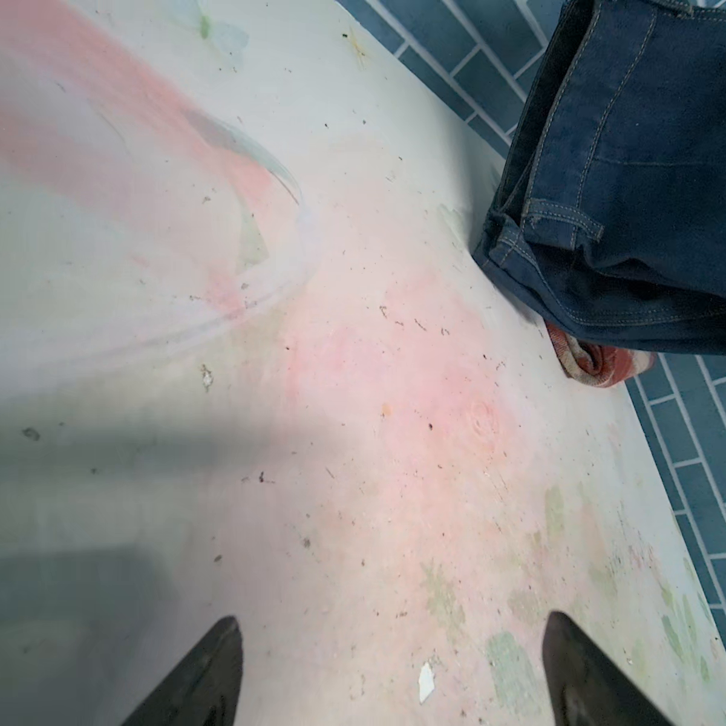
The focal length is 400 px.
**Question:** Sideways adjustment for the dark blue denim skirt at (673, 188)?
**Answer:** Close to 0.211 metres right.

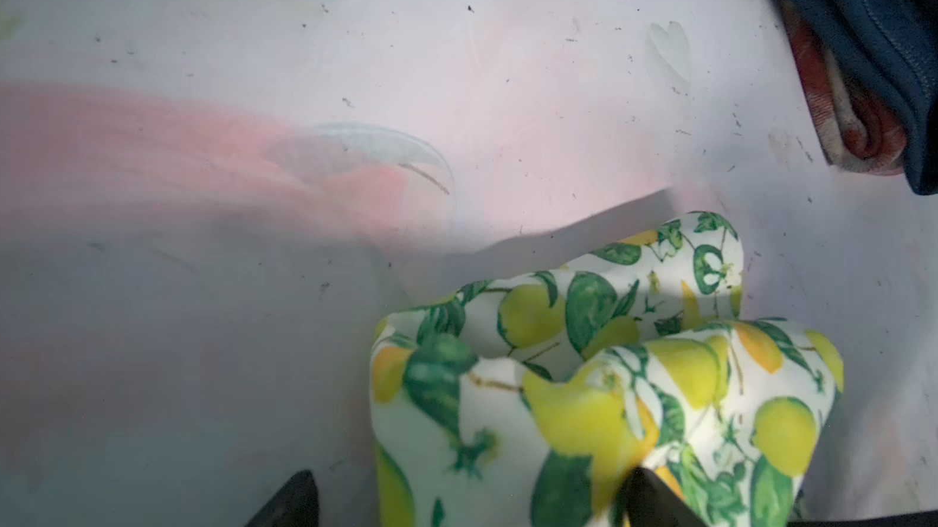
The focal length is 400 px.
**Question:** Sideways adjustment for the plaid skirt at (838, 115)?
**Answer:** Close to 0.257 metres right.

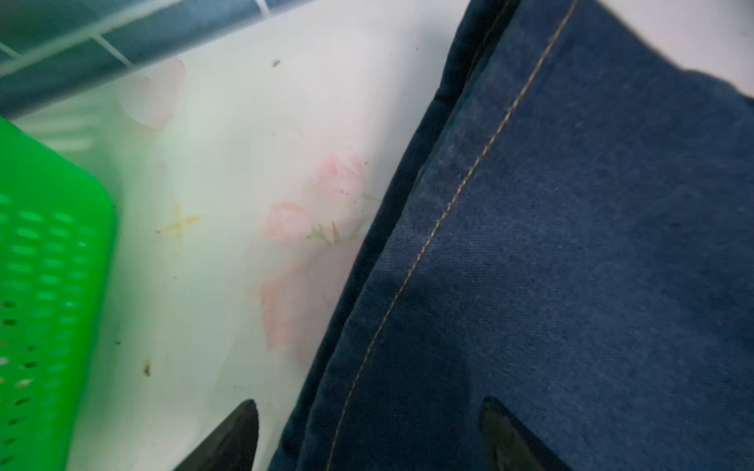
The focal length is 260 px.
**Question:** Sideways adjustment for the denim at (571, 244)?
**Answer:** Close to 0.076 metres right.

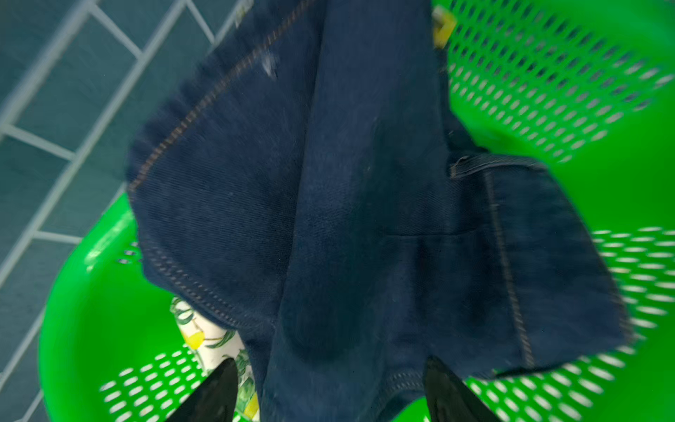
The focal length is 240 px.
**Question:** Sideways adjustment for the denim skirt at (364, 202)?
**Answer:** Close to 0.019 metres right.

